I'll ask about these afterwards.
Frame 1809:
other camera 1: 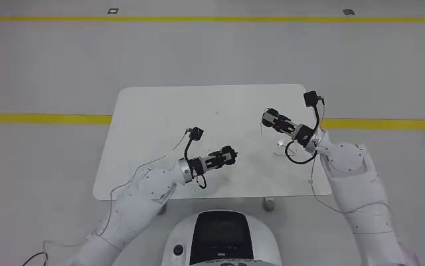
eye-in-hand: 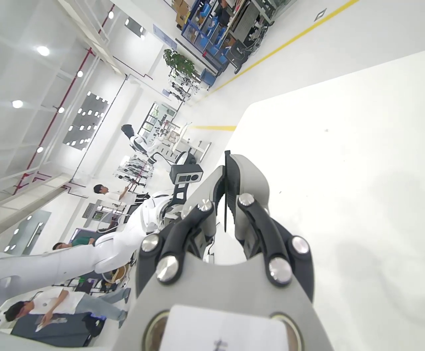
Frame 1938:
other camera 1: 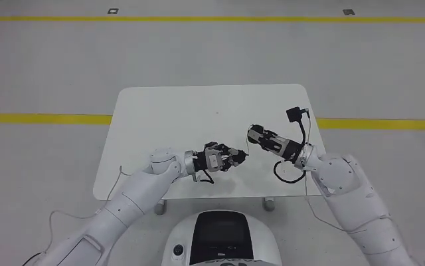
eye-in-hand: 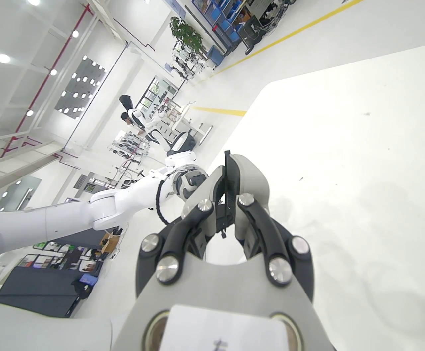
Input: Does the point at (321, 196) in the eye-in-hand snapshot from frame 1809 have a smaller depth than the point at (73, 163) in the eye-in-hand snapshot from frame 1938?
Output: Yes
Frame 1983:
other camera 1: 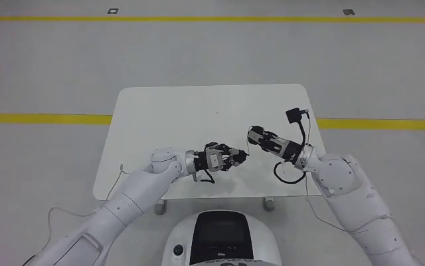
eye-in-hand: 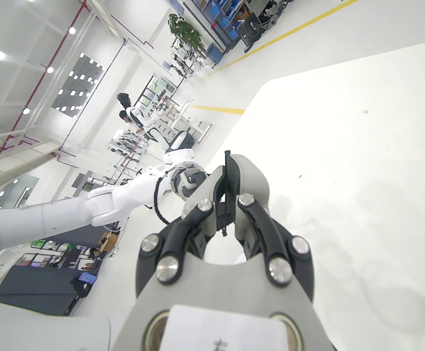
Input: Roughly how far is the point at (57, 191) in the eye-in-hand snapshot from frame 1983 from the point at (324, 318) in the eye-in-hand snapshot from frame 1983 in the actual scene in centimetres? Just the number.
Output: 769
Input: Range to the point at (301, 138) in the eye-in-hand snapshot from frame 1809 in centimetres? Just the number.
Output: 45
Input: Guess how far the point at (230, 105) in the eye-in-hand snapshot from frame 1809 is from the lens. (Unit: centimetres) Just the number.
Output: 312
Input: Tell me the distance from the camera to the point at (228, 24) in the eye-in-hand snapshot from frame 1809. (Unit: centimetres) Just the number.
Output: 356
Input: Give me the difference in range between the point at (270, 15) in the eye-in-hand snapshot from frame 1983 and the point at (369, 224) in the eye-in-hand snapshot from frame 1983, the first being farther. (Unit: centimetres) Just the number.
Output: 282
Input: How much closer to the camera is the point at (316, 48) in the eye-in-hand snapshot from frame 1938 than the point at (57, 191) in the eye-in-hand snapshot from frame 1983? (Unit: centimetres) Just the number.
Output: 337
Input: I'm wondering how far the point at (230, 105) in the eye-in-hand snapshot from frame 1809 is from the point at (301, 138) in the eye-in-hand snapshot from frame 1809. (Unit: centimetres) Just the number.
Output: 291
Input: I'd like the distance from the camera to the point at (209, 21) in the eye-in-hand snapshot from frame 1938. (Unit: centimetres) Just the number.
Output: 400
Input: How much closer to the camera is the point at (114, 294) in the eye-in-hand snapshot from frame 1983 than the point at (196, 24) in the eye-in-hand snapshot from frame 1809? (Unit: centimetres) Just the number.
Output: 140
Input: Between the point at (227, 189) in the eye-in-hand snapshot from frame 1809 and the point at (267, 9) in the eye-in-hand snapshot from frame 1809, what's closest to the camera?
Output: point at (227, 189) in the eye-in-hand snapshot from frame 1809
